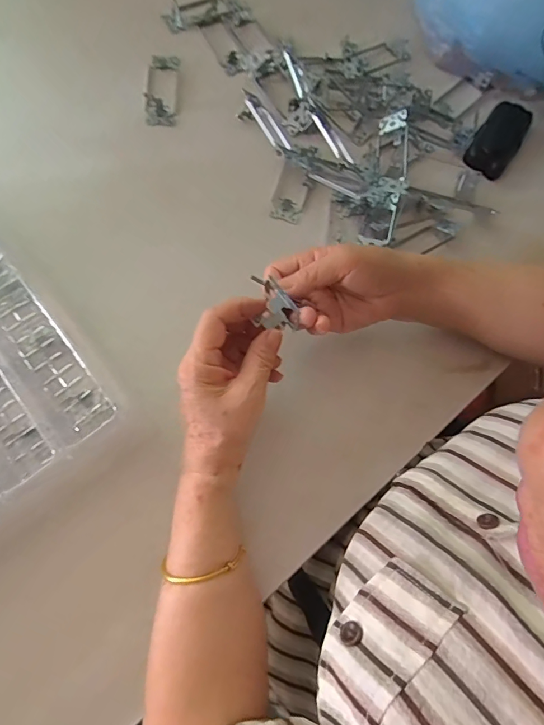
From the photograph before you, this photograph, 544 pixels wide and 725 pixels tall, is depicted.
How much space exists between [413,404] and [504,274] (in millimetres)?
152

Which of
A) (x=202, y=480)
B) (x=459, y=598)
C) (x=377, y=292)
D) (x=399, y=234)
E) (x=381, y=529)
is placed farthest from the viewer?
(x=399, y=234)

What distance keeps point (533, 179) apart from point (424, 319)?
26.2 centimetres

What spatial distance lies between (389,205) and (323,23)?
1.399 ft

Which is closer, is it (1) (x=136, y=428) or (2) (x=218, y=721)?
(2) (x=218, y=721)

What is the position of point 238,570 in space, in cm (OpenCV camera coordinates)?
(-2.7, 16.6, 34.9)

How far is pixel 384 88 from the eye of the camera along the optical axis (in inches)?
21.24

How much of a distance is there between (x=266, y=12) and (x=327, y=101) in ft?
1.268

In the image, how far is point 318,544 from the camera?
40.0cm

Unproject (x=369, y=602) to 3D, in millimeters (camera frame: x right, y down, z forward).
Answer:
(56, 139, 254)

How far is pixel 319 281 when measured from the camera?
378 mm

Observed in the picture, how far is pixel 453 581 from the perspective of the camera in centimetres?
24.1

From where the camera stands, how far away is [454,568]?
9.64 inches

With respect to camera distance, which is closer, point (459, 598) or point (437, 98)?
point (459, 598)

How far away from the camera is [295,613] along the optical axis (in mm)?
437

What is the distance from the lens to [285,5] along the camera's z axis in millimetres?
728

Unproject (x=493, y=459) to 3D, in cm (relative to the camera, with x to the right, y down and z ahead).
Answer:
(15.6, 6.8, 30.7)

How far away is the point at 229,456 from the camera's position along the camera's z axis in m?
0.339

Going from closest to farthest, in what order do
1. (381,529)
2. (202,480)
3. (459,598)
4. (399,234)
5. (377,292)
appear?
1. (459,598)
2. (381,529)
3. (202,480)
4. (377,292)
5. (399,234)

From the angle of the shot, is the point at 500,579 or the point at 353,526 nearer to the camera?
the point at 500,579

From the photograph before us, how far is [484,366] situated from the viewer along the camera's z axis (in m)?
0.456

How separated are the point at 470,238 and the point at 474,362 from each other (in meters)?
0.161

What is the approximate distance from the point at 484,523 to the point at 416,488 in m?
0.056
